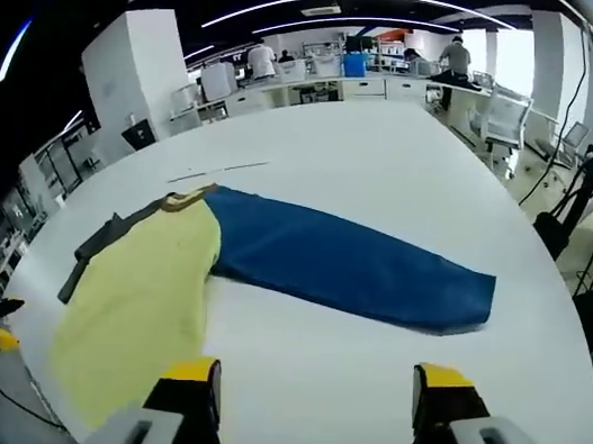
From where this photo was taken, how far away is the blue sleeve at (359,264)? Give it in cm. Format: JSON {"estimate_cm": 23}
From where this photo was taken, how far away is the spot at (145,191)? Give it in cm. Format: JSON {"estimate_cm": 55}
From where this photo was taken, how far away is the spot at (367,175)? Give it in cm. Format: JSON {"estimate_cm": 37}
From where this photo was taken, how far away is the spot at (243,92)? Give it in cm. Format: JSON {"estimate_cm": 208}
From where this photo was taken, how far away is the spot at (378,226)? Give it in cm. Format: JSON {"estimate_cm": 27}
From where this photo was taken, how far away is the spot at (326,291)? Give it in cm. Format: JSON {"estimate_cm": 21}
